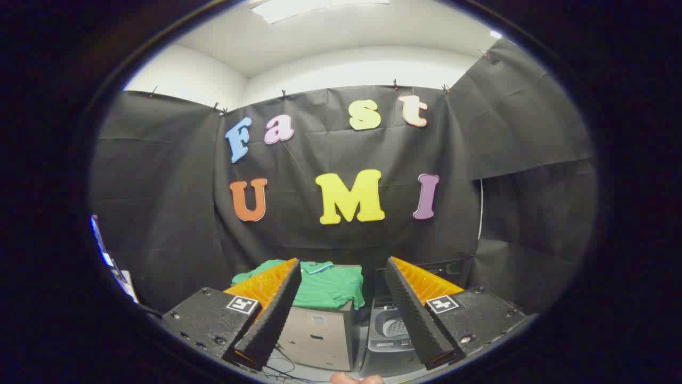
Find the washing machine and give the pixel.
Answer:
(391, 334)

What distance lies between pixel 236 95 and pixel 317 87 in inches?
36.07

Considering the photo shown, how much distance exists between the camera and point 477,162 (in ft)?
2.53

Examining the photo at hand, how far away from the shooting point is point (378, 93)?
93.9cm

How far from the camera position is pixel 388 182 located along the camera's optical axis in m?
0.94

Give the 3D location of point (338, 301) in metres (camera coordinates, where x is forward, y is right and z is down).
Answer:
(0.357, -0.019, 0.314)

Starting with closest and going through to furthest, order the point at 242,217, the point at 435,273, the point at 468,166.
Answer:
the point at 435,273 → the point at 468,166 → the point at 242,217

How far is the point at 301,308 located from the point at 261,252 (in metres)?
0.85

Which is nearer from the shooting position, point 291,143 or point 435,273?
point 435,273

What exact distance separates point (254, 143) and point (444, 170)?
125.1 cm

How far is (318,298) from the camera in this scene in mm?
369

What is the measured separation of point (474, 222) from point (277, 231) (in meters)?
1.25

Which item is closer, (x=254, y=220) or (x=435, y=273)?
(x=435, y=273)

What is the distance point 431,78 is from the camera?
87.7cm

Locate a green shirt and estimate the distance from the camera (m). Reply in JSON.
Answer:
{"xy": [325, 287], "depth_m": 0.438}

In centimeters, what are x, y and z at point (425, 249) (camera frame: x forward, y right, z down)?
(94.2, 49.8, 39.6)

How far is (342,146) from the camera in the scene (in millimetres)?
953

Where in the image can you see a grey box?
(316, 334)

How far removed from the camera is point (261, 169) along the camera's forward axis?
3.305 ft

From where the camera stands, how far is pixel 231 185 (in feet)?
3.38
